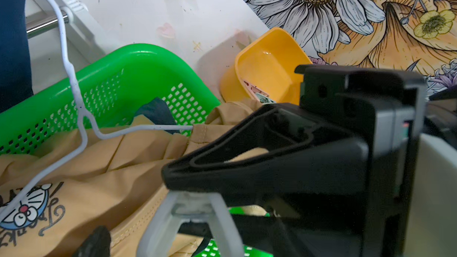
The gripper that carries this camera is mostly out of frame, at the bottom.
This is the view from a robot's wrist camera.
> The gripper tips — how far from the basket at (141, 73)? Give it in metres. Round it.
0.24 meters
